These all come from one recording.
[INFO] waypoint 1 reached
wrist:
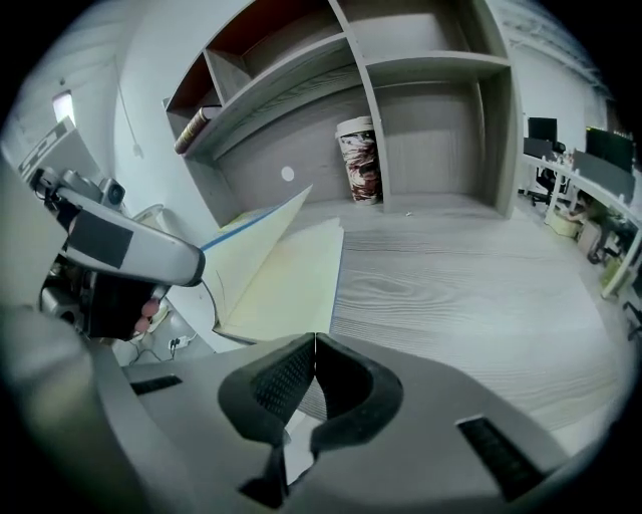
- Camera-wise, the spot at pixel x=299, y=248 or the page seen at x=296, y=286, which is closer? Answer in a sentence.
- It's the page seen at x=296, y=286.
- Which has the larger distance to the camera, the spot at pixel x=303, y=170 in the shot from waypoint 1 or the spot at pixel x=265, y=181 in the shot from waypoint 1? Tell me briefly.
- the spot at pixel x=265, y=181 in the shot from waypoint 1
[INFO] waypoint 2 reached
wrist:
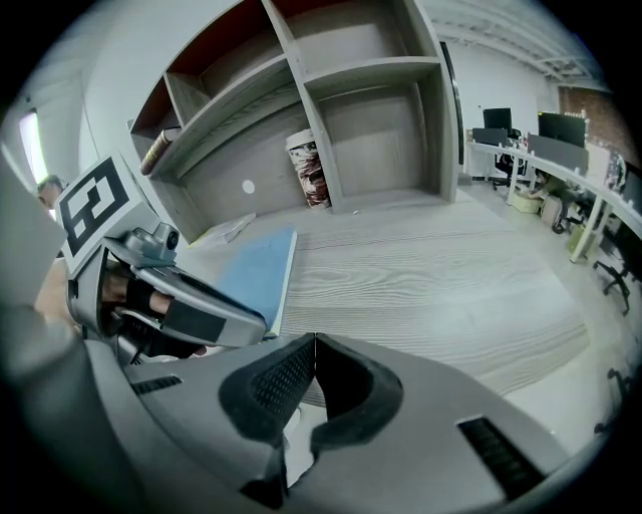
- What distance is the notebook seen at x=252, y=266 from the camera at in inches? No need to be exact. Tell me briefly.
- Estimated at 10 in.
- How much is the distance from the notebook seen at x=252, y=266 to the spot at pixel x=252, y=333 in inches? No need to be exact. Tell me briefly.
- About 7 in.
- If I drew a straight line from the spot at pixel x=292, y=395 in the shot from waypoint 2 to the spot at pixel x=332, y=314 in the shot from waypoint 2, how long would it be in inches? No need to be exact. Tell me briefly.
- 3 in or so.
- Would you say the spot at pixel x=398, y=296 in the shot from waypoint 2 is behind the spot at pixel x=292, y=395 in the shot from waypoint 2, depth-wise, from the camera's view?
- Yes
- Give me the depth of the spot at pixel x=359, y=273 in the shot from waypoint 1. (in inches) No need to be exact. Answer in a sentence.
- It's roughly 7 in from the lens.
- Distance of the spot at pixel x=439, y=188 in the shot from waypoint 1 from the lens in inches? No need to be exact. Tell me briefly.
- Depth: 12 in.
